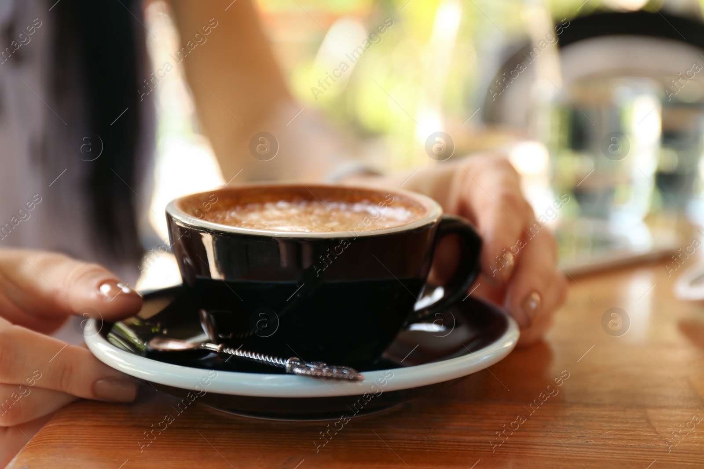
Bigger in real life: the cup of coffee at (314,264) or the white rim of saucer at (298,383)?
In actual size, the bigger of the white rim of saucer at (298,383) and the cup of coffee at (314,264) is the white rim of saucer.
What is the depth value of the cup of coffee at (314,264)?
From the lens, the cup of coffee at (314,264) is about 30.8 centimetres away.
